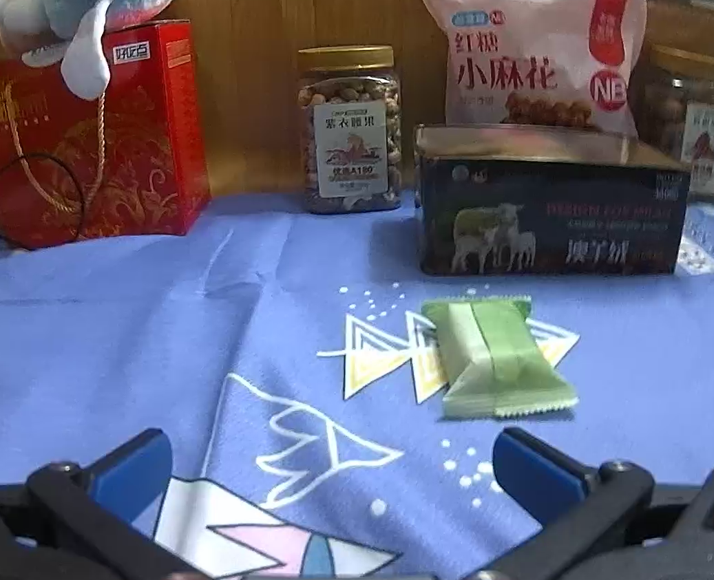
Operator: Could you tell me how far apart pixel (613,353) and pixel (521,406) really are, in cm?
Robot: ~8.1 centimeters.
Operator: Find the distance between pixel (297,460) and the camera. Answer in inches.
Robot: ~8.3 inches.
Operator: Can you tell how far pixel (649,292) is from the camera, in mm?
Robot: ~316 millimeters.
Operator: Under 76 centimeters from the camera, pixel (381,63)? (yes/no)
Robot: Yes.
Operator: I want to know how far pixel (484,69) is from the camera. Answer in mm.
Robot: ~448 millimeters.
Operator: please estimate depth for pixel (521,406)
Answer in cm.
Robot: ~22.7 centimeters.
